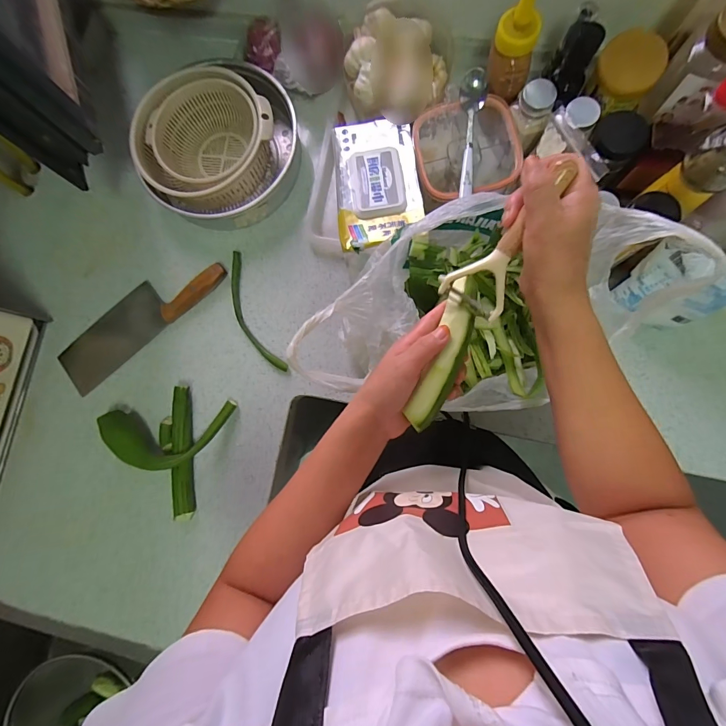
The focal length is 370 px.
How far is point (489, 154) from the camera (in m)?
0.496
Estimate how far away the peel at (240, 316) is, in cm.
58.6
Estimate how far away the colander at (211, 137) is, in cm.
58.2
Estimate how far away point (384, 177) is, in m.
0.494
